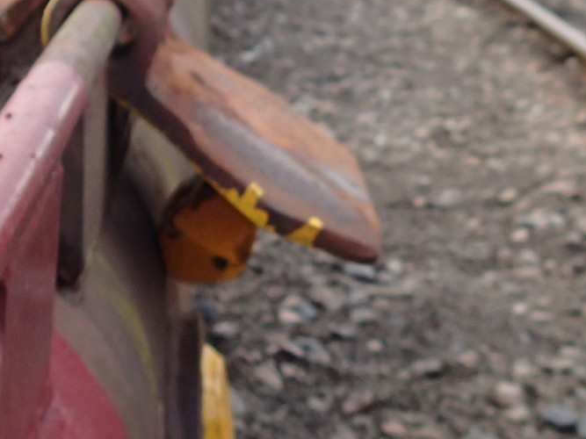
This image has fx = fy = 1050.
<question>The yellow metal block near (206, 240) — how wide is it in reality?
Options: 35 millimeters | 24 millimeters | 71 millimeters | 49 millimeters</question>
<answer>71 millimeters</answer>
<question>What is the depth value of the yellow metal block near (206, 240)?
Options: 485 millimeters | 783 millimeters</question>
<answer>783 millimeters</answer>
<question>Find the depth of the rusty metal lever near (256, 150).
Options: 692 millimeters | 154 millimeters | 326 millimeters</question>
<answer>692 millimeters</answer>
